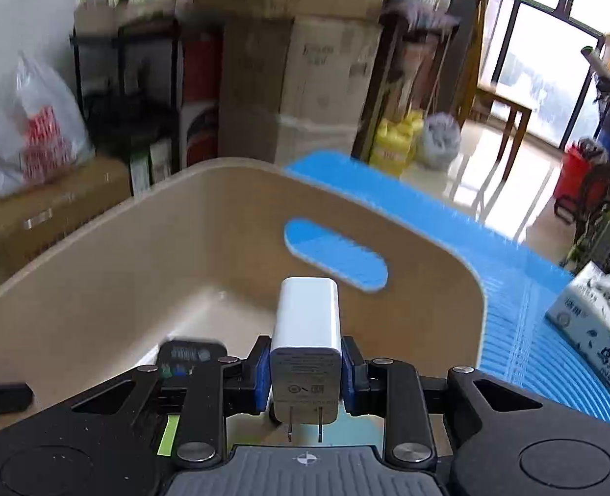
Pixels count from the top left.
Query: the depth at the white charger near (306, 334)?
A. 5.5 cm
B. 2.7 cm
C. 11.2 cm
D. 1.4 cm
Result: C
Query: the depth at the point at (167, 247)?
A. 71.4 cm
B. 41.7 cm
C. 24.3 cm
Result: C
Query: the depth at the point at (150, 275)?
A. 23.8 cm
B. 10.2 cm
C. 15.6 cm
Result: A
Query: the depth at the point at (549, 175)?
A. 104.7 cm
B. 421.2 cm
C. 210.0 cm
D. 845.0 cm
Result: C
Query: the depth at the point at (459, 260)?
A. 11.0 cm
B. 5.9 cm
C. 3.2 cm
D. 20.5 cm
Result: D
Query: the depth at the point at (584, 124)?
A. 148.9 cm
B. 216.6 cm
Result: B
